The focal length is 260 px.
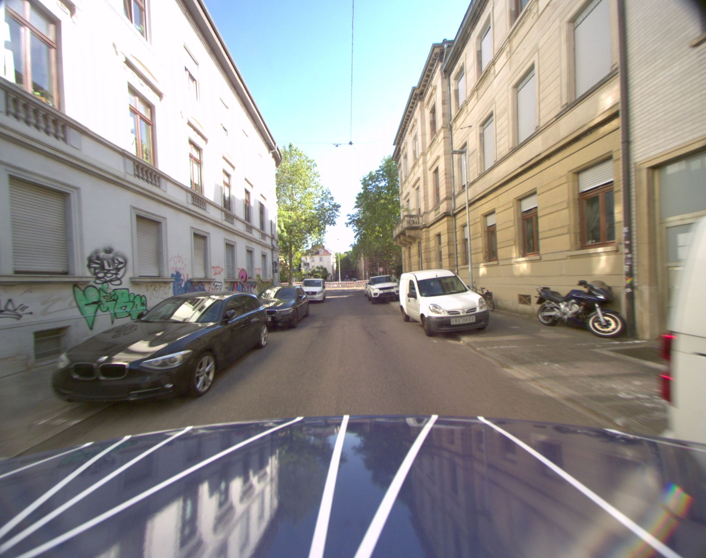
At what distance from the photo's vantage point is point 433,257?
16715 millimetres

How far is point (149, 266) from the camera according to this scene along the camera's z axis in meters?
8.05

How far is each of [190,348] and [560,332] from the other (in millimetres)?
8214

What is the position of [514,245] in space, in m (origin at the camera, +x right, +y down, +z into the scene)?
(5.64, -1.15, 9.30)

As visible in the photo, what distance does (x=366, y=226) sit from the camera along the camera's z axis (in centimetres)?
3395

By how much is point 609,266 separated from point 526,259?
315 centimetres

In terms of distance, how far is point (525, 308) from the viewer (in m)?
8.70

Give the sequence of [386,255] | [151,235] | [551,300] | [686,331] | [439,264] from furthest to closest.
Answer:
[386,255] > [439,264] > [151,235] > [551,300] > [686,331]

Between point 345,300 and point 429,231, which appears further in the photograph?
point 345,300

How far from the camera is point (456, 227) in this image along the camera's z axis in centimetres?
1418

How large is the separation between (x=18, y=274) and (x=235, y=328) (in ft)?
13.8

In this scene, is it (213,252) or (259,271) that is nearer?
(213,252)

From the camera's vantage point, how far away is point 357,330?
28.5ft

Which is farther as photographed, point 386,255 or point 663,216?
point 386,255

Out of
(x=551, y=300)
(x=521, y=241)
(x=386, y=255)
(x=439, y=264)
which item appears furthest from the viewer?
(x=386, y=255)

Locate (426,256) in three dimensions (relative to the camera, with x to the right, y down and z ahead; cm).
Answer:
(480, -145, 1730)

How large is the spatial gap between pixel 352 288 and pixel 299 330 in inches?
1232

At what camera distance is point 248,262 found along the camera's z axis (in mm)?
16238

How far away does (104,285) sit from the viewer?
20.8 ft

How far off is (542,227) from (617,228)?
7.17 feet

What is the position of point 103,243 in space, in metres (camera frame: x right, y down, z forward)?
(-6.21, -0.86, 6.36)

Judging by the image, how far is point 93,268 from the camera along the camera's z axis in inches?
241

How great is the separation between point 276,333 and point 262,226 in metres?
12.6
